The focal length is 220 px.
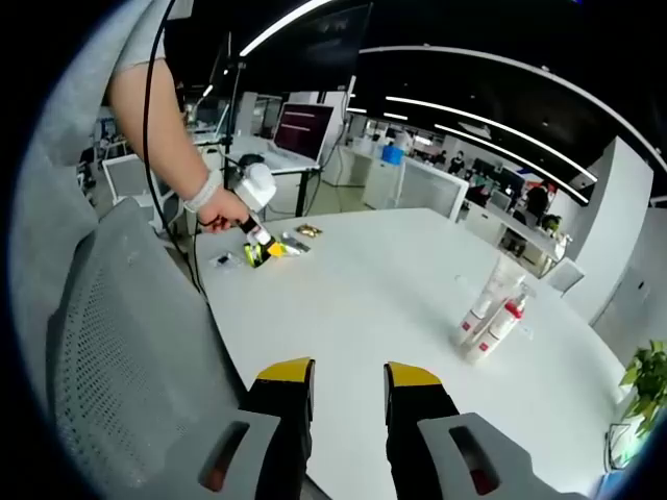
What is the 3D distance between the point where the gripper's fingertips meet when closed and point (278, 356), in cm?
19.5

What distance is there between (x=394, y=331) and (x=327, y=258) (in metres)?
0.228

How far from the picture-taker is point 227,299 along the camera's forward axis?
0.330 metres

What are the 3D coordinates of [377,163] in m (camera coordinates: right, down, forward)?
(0.423, -1.404, 2.907)

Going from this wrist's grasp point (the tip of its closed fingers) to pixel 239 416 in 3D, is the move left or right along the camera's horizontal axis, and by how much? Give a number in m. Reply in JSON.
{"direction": "left", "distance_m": 0.046}

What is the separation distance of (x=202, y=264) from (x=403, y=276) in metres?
0.452

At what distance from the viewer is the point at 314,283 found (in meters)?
0.419

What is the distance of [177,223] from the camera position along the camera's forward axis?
1.482 meters

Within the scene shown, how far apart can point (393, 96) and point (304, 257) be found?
18.227ft

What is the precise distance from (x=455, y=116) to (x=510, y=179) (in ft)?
6.551

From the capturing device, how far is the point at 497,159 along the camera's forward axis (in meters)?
4.073

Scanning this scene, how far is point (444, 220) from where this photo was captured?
42.12 inches

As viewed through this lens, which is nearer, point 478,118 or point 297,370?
point 297,370

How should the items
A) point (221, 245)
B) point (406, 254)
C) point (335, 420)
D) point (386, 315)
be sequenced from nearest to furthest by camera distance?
point (335, 420)
point (386, 315)
point (221, 245)
point (406, 254)

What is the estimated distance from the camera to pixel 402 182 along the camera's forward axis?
51.16 inches

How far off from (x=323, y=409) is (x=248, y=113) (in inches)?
226.18

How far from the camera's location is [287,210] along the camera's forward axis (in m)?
2.209

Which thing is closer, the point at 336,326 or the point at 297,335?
the point at 297,335

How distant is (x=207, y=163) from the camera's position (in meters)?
1.322

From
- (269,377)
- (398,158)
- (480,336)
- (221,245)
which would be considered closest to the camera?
(269,377)

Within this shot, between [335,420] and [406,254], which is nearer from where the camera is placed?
[335,420]

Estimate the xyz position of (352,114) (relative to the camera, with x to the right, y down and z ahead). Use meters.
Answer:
(0.119, -3.774, 4.735)

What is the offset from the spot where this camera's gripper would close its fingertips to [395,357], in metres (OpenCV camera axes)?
(0.063, 0.095, 0.189)

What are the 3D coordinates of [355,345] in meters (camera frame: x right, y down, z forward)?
(0.012, 0.129, 0.322)

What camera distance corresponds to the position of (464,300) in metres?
0.491

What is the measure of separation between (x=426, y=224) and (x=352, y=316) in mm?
686

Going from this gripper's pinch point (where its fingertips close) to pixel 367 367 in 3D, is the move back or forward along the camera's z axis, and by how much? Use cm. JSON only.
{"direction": "forward", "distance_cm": 16.5}
